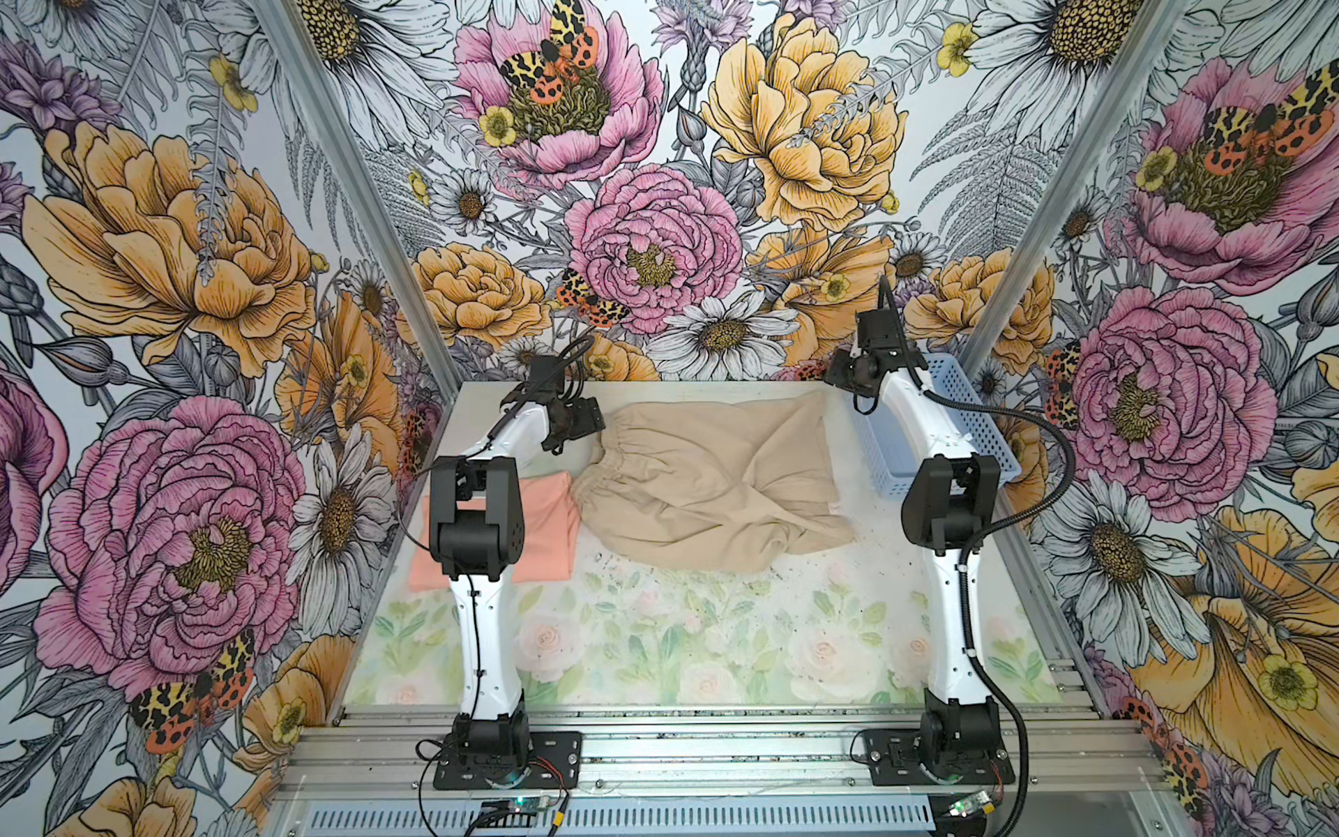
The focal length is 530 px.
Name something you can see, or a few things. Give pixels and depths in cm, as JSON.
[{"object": "green circuit board", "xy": [516, 812], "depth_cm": 72.9}, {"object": "aluminium rail frame", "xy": [343, 751], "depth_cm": 81.1}, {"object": "white vented cable duct", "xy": [623, 818], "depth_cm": 71.8}]
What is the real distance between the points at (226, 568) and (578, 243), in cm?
73.1
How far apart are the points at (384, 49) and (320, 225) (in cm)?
27.7
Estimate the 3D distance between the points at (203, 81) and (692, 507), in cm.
87.7
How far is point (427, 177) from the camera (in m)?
0.91
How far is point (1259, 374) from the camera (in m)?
0.62
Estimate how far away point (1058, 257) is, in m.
0.95
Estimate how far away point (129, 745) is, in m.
0.54
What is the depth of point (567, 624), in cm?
88.3
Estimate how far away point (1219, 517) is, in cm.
67.0
